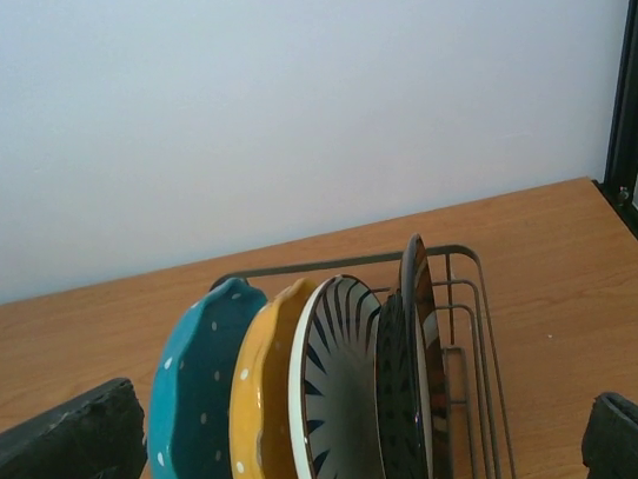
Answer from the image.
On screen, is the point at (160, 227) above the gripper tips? Yes.
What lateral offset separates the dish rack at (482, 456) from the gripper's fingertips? Right by 97 millimeters.
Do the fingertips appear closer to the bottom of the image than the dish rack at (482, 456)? No.
